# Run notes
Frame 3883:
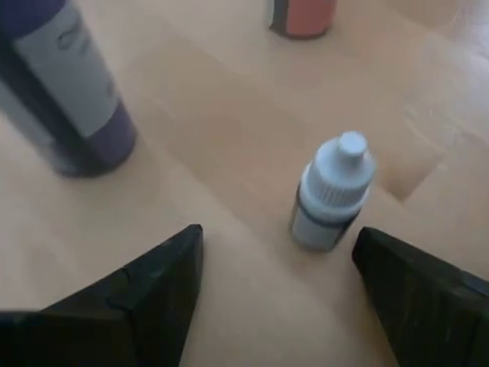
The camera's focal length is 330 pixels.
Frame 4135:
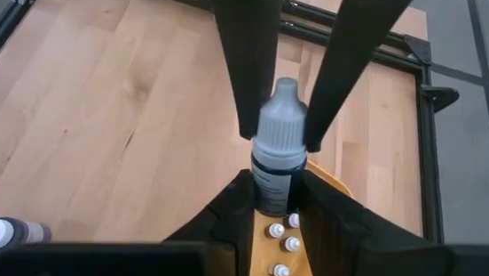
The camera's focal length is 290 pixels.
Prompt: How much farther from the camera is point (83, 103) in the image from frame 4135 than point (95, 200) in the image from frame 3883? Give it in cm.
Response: 33.2 centimetres

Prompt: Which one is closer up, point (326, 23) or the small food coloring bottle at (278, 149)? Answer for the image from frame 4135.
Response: The small food coloring bottle at (278, 149)

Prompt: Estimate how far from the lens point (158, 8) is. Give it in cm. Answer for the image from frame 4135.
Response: 52.5 centimetres

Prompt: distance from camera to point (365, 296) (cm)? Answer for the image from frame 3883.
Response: 8.6 centimetres

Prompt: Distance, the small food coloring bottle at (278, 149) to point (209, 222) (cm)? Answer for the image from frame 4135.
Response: 3.3 centimetres

